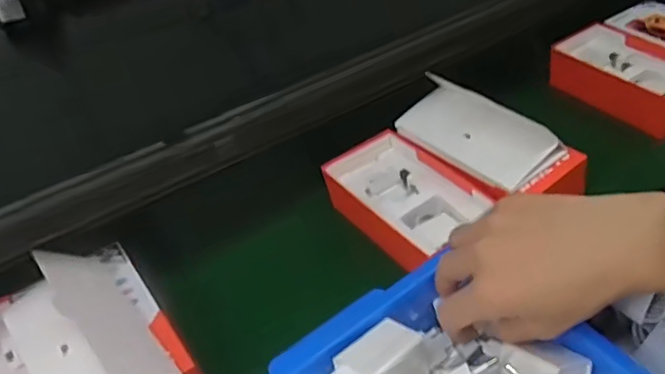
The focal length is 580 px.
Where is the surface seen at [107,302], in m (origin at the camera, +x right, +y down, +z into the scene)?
(-0.171, 0.094, 0.507)

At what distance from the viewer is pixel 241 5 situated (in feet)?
3.88

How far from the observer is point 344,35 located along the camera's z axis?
113.4cm

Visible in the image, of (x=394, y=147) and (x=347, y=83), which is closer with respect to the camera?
(x=394, y=147)

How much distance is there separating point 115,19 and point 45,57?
134 mm

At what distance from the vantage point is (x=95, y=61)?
118.5 centimetres

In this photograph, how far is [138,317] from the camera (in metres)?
0.49

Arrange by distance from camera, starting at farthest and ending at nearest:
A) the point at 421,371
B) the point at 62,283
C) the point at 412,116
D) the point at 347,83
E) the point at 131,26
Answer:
1. the point at 131,26
2. the point at 347,83
3. the point at 412,116
4. the point at 62,283
5. the point at 421,371

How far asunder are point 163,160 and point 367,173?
27.4cm

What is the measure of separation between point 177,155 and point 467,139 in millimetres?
368

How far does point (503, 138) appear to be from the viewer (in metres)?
0.54

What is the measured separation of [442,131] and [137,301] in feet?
1.02

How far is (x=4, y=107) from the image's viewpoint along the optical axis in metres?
1.15

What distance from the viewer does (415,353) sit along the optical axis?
0.38 m

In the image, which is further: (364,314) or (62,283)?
(62,283)

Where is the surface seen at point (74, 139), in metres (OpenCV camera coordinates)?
(-0.443, -0.079, 1.189)

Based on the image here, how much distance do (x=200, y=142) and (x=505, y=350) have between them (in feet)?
1.66

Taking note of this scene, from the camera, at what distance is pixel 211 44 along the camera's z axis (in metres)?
1.19

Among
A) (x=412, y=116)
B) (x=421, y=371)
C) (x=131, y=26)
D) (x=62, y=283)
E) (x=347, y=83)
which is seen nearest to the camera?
(x=421, y=371)

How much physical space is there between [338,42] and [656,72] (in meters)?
0.65

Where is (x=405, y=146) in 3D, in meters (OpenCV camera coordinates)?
(0.080, -0.041, 0.606)

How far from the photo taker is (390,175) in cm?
60.3

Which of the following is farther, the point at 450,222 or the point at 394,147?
the point at 394,147
